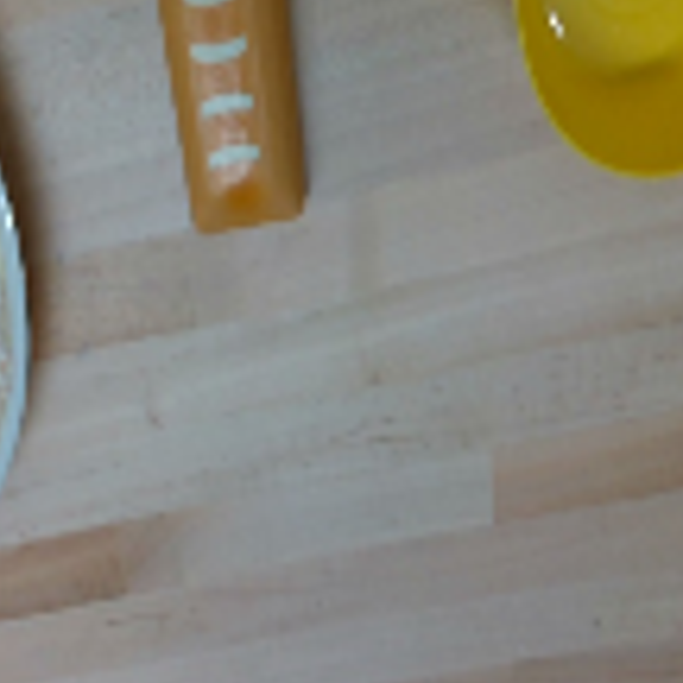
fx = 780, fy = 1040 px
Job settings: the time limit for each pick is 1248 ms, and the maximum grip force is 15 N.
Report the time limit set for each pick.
The time limit for each pick is 1248 ms.

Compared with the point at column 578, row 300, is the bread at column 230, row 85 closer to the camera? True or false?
True

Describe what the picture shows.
A light wooden surface is seen from above, with a brown-orange object with white stripes at the top, part of a round yellow dish at the top right, and the pale rim of another round item at the left edge.

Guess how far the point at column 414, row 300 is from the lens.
About 0.367 meters

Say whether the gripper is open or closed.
The gripper isn't visible in this photo, so it can't be determined.

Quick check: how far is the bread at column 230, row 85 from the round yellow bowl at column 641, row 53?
About 0.170 meters

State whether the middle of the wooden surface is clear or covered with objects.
The middle of the wooden surface is clear.

